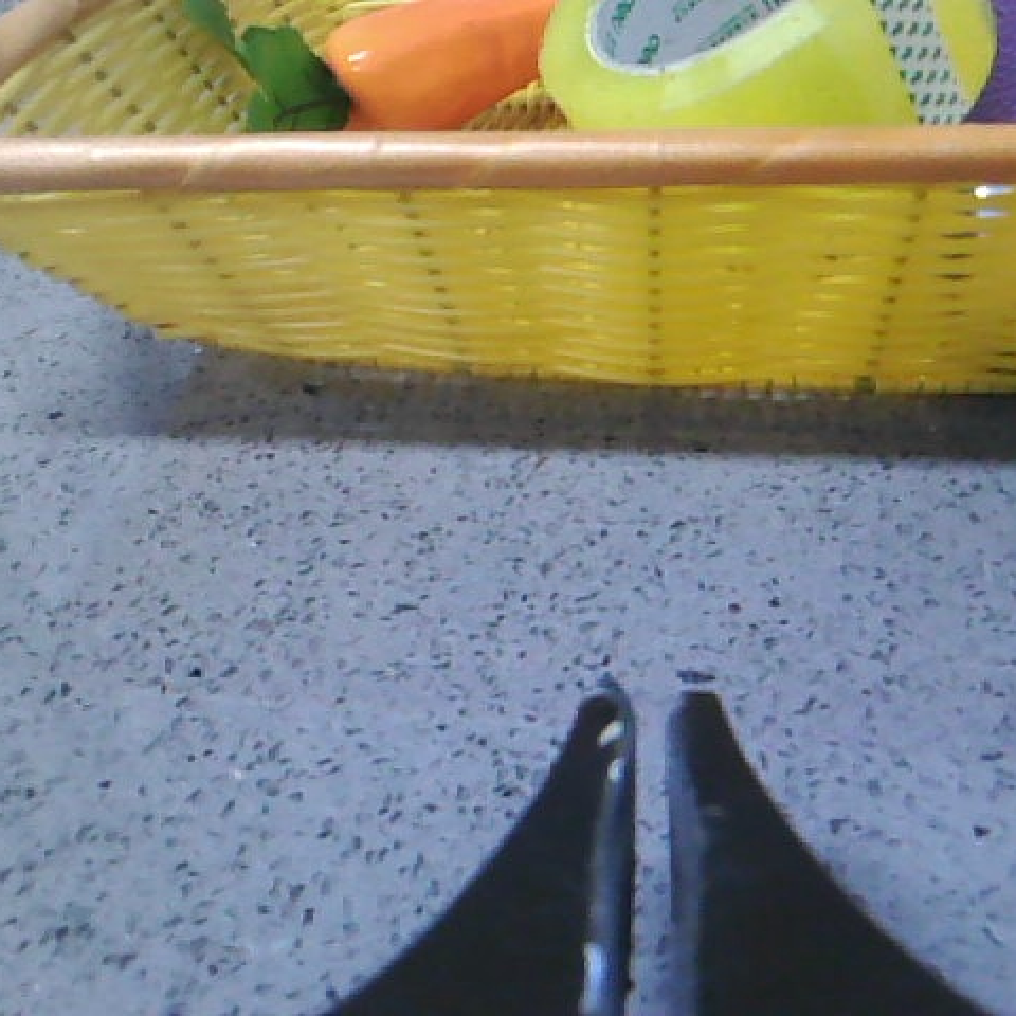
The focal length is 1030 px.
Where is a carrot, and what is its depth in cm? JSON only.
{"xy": [430, 51], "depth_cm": 32.9}
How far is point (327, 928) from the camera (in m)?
0.150
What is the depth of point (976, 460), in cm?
22.3
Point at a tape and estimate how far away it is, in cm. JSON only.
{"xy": [748, 51], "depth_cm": 23.4}
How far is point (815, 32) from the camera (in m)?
0.229
